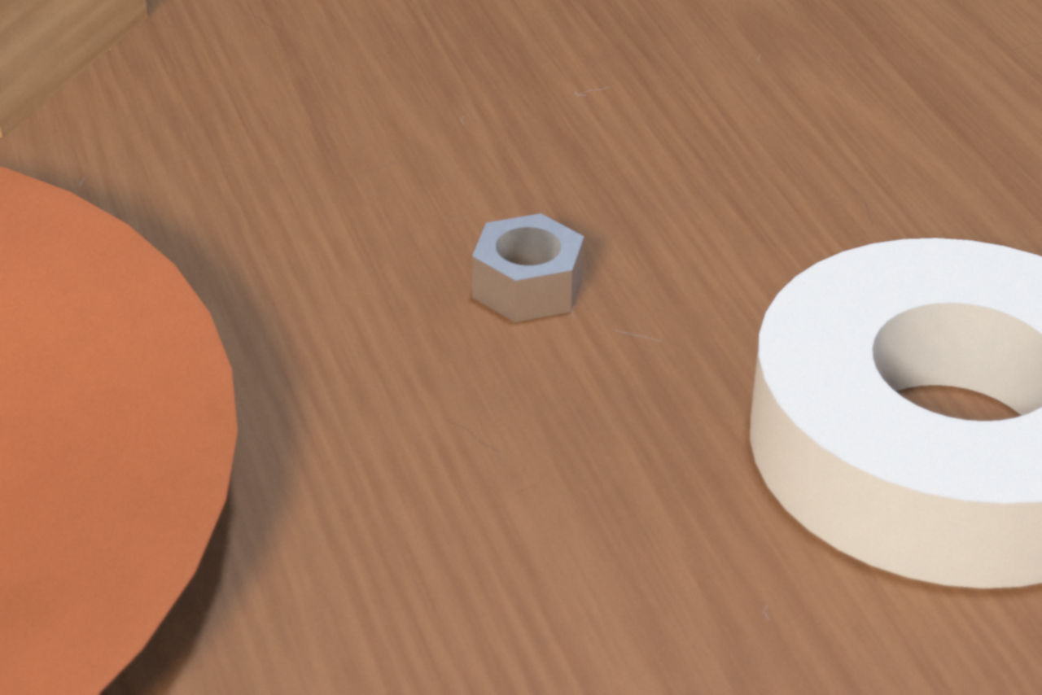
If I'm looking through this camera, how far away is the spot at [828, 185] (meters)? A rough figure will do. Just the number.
0.41
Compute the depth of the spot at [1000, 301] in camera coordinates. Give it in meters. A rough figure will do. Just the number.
0.34
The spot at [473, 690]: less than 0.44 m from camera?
Yes
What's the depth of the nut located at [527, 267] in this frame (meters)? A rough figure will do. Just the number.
0.37
